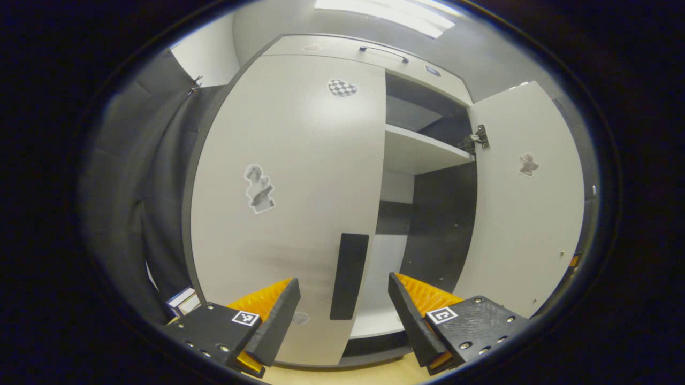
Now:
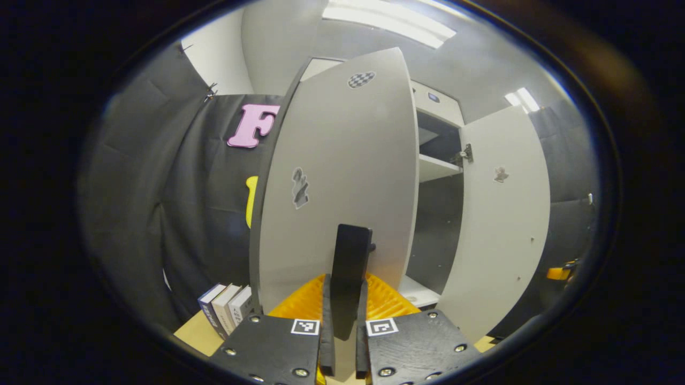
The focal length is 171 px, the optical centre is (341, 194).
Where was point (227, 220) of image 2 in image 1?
hidden
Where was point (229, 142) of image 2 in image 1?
hidden
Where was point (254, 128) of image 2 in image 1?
hidden
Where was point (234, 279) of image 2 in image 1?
hidden
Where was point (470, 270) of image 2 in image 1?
[478, 287]
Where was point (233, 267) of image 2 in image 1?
hidden
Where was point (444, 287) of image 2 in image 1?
hidden
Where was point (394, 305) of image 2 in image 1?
on the gripper
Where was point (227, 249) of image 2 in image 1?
hidden
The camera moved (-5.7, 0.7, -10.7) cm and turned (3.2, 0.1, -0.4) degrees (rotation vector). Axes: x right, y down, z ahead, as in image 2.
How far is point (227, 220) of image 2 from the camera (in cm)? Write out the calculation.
Match in image 1: hidden, so can't triangulate
Depth ≈ 63.7 cm
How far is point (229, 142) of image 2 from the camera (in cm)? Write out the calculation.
Match in image 1: hidden, so can't triangulate
Depth ≈ 69.8 cm
